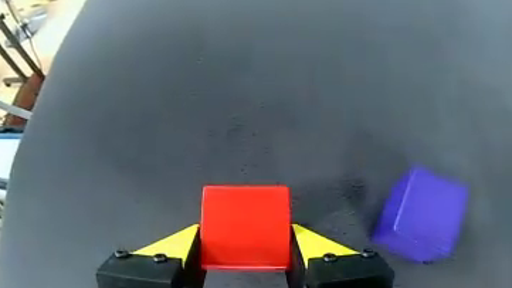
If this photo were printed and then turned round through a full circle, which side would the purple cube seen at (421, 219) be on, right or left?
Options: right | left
right
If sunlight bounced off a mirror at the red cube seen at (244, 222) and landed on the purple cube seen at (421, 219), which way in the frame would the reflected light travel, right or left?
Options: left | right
right
